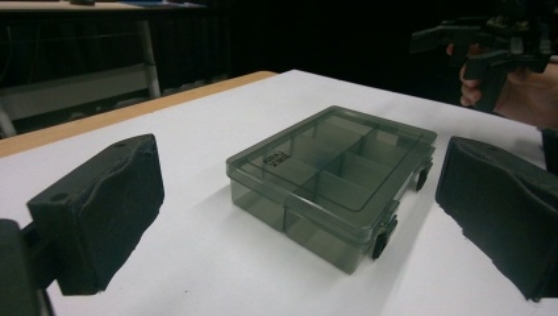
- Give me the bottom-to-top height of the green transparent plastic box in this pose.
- 50 mm
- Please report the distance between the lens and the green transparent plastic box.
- 245 mm
